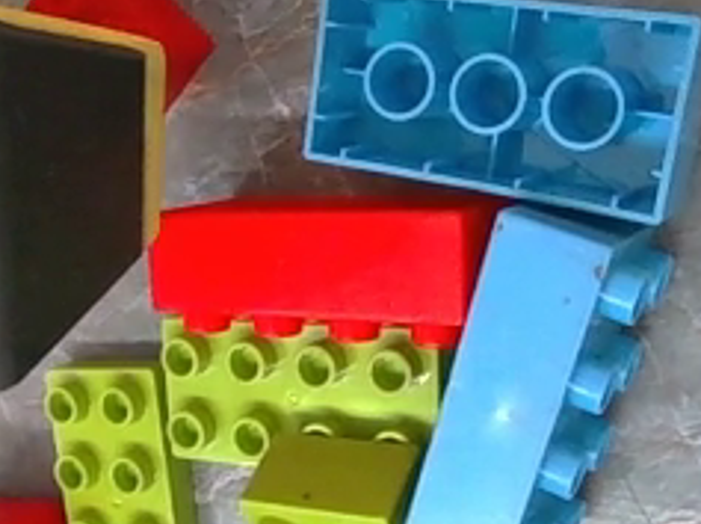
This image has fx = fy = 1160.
<question>Which way does the long red brick at (320,262) slide in the picture if it's pulled away from the blue brick at (507,99), right or left?</question>
<answer>left</answer>
<question>Starting at the long red brick at (320,262) in the picture, which direction, left or right, leads horizontally to the blue brick at (507,99)?</question>
<answer>right</answer>
<question>In a top-to-bottom list of what's in the photo, would the long red brick at (320,262) be placed after the blue brick at (507,99)?</question>
<answer>yes</answer>
